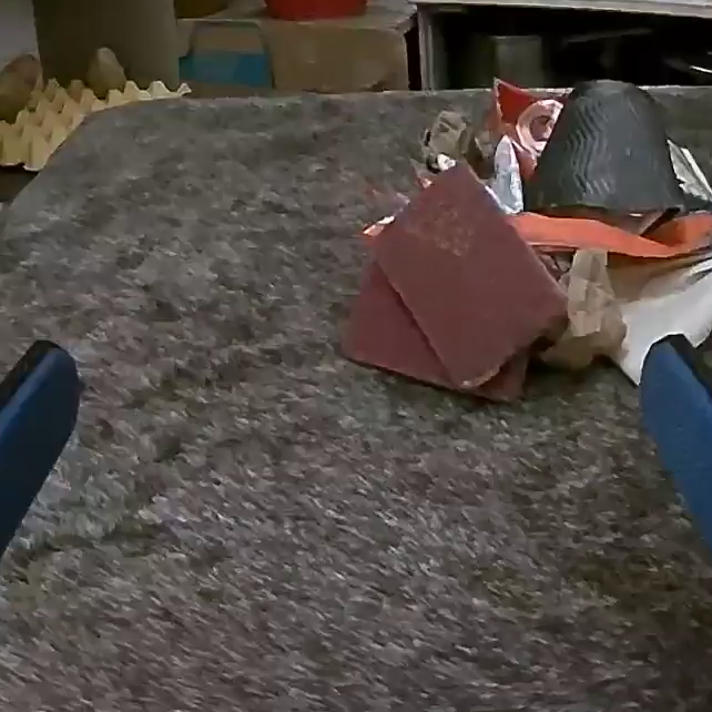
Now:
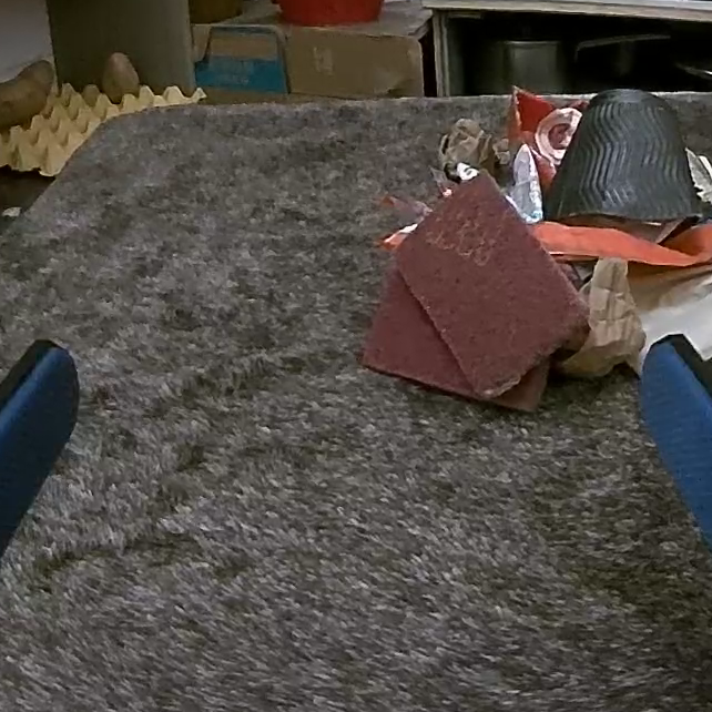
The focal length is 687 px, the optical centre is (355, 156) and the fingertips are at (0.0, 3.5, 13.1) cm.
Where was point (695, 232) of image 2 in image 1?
[677, 224]
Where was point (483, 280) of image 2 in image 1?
[461, 270]
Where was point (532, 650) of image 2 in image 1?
[510, 642]
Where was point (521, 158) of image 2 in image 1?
[502, 149]
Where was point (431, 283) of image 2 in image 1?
[409, 274]
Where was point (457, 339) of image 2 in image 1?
[435, 330]
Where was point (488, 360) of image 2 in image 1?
[466, 351]
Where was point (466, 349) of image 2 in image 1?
[444, 340]
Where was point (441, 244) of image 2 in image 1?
[420, 235]
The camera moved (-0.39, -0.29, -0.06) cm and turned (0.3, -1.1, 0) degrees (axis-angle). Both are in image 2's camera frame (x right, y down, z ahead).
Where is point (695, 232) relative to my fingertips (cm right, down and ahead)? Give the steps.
Same point in image 1: (677, 224)
Lens distortion: too large to triangulate
Estimated depth ≈ 32.0 cm
Right of the camera ≈ 17.5 cm
Down from the camera ≈ 3.9 cm
From the fingertips = (right, down, depth) - fingertips = (17.5, 3.9, 32.0) - (0.0, 3.5, 13.1) = (17.5, 0.4, 18.9) cm
Would the fingertips close on that exact spot? no
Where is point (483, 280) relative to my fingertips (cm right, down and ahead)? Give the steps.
Same point in image 1: (461, 270)
Lens distortion: small
Without the rotation = (461, 270) rotated by (-0.3, 1.1, 0) degrees = (475, 274)
Shift in x = 475 - 483 = -8 px, too small to triangulate
Estimated depth ≈ 27.1 cm
Right of the camera ≈ 5.2 cm
Down from the camera ≈ 5.0 cm
From the fingertips = (right, down, depth) - fingertips = (5.2, 5.0, 27.1) - (0.0, 3.5, 13.1) = (5.2, 1.5, 14.0) cm
Would the fingertips close on that exact spot? no
